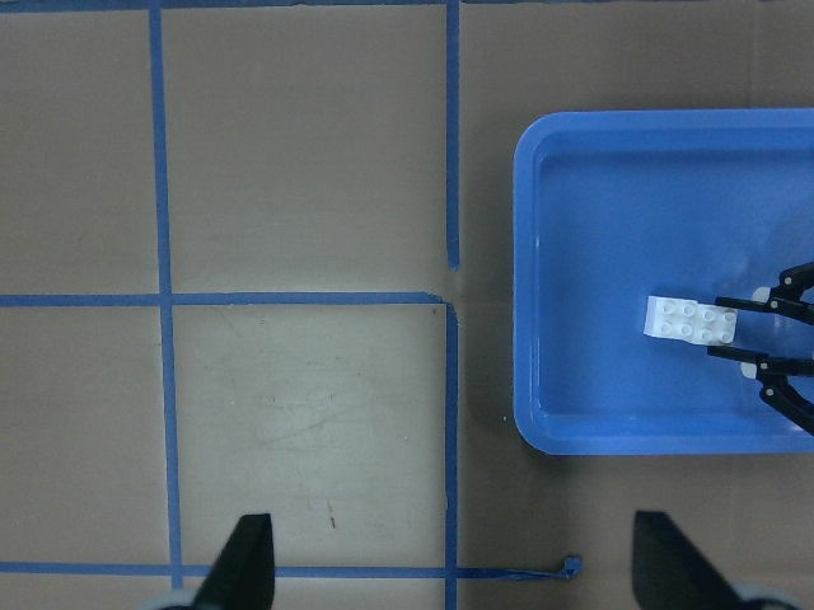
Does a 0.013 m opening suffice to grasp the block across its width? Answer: no
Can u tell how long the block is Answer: 0.069 m
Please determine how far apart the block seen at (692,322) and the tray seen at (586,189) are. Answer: 0.134 m
